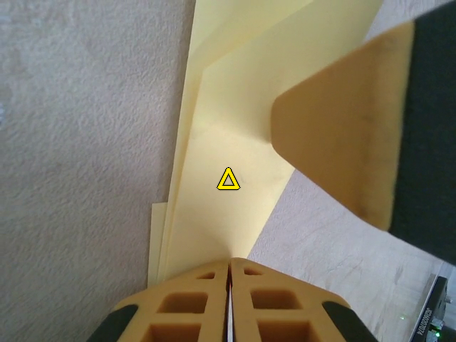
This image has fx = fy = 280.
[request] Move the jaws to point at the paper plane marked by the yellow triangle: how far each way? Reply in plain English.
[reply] Shift it 0 millimeters to the right and 30 millimeters up.
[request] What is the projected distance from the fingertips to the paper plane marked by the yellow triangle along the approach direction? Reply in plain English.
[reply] 10 millimeters in the pointing direction.
